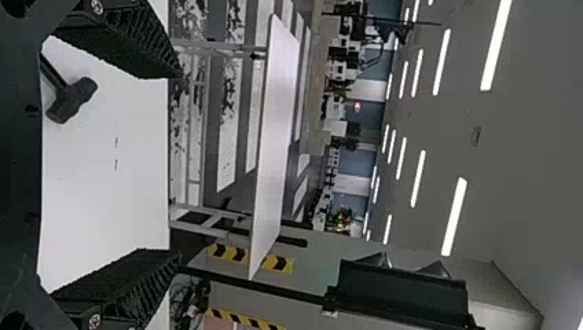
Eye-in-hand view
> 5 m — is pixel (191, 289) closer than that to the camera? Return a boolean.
true
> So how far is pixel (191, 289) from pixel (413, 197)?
5.20 m
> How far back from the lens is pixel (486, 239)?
3.19 m
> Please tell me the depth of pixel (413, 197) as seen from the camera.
6.36 m
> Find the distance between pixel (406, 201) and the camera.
6.98 m
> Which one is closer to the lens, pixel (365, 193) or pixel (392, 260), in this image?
pixel (392, 260)
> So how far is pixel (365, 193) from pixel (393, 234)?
5.10 m
